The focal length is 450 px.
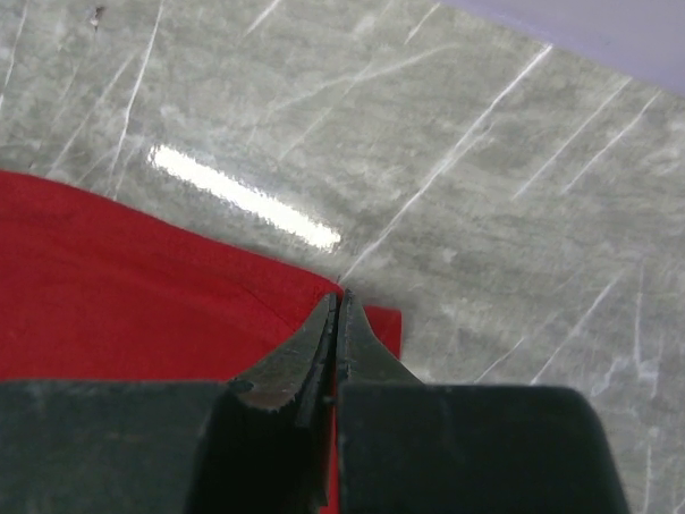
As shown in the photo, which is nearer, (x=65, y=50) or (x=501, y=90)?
(x=501, y=90)

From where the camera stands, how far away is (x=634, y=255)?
23.2 centimetres

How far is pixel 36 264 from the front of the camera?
0.282m

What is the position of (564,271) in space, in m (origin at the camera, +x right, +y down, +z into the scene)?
(0.121, 0.008, 0.238)

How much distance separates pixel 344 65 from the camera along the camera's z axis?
0.870 ft

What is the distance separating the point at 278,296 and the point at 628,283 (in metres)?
0.191

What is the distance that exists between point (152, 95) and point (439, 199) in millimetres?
194

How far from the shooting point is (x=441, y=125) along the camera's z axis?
0.831 ft

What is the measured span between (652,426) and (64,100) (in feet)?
1.326

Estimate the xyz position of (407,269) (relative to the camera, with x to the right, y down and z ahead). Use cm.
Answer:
(3.7, 0.7, 25.4)

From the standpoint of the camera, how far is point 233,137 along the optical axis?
0.276 metres

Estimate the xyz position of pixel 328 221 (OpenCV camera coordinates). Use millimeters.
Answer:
(-8, -21, 263)

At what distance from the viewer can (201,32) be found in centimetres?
28.3

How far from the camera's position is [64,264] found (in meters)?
0.279

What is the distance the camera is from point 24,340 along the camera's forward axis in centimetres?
28.4

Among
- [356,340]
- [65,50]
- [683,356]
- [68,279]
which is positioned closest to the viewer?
[356,340]

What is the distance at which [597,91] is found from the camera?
0.784ft

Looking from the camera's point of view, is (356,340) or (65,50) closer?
(356,340)

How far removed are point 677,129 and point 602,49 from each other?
5.9cm

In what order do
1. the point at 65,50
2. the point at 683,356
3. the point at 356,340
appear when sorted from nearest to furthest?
the point at 356,340 < the point at 683,356 < the point at 65,50

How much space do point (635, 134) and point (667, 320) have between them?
10.1cm

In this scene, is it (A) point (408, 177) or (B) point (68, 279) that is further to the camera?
(B) point (68, 279)

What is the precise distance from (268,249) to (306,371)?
190mm
